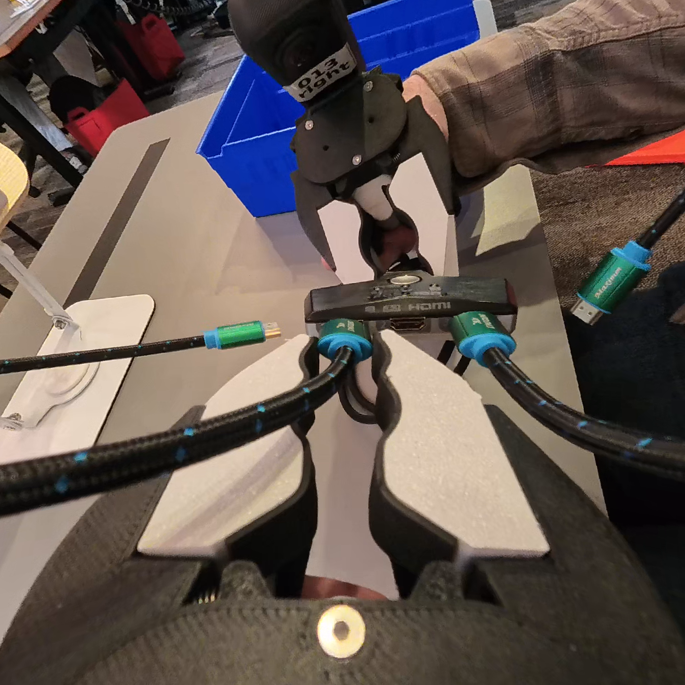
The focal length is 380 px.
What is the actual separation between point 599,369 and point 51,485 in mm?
365

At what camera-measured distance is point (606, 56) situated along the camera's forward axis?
262 mm

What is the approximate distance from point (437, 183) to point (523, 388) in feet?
0.495

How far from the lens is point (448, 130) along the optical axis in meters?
0.291

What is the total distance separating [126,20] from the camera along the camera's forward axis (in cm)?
321.9

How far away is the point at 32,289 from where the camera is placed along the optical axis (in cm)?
44.0

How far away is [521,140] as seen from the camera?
294 mm

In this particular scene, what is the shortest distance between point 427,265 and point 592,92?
7.46 inches

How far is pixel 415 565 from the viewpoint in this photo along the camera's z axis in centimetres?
6.9

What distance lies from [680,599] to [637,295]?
9.74 inches

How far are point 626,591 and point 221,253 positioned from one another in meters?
0.506

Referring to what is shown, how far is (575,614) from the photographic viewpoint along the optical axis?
2.01 inches

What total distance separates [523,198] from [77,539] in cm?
42.9

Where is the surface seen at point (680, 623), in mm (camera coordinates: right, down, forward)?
(197, 165, 208)

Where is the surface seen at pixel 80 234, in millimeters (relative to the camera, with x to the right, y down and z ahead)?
(-434, -175, 647)

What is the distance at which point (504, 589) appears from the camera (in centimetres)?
5.4

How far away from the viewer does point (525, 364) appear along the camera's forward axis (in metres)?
0.293

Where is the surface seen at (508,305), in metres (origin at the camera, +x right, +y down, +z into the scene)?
(0.065, -0.014, 0.150)
